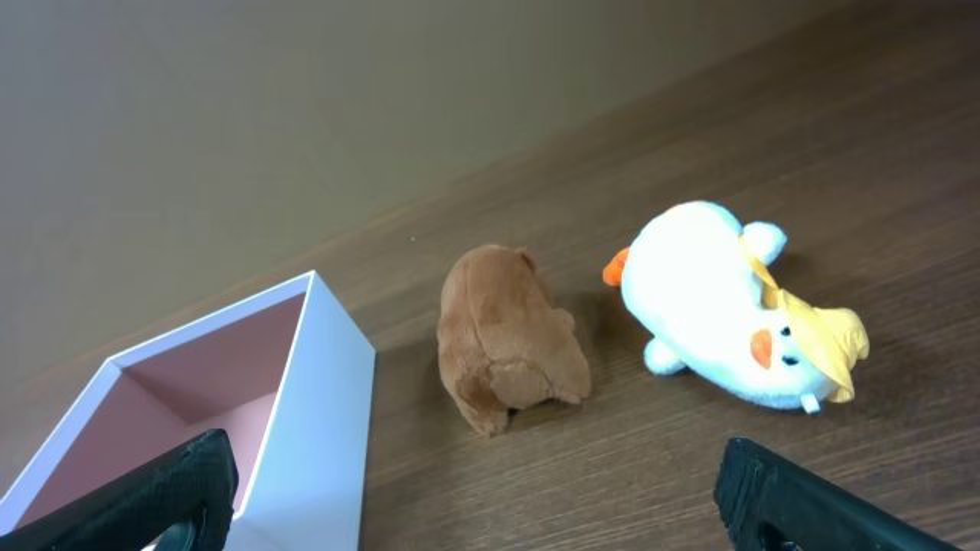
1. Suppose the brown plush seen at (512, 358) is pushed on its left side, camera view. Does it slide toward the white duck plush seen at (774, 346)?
yes
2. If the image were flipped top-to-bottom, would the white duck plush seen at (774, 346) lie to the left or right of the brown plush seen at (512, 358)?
right
